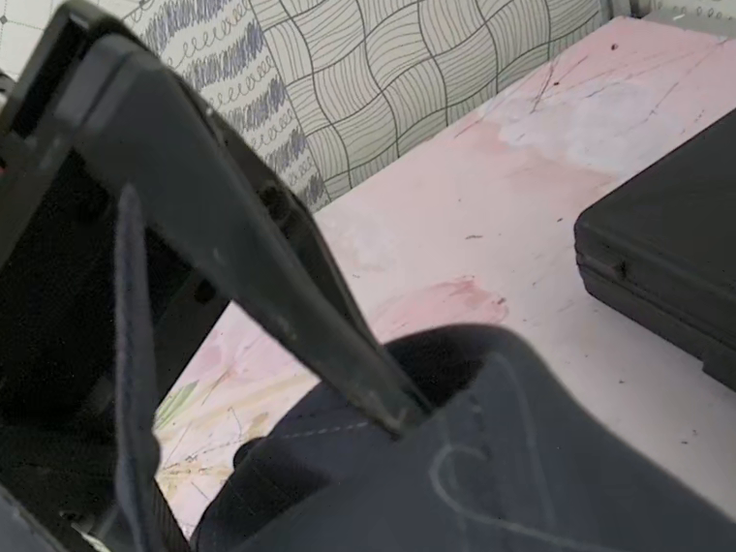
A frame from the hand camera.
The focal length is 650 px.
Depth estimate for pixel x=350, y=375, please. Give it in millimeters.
104 mm

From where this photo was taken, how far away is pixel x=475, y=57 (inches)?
31.0 in

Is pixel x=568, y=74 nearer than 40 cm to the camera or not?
no

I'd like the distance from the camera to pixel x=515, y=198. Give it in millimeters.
630 mm

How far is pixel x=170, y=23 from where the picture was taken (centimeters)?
63.0 cm

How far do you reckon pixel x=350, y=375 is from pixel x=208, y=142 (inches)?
1.7 in

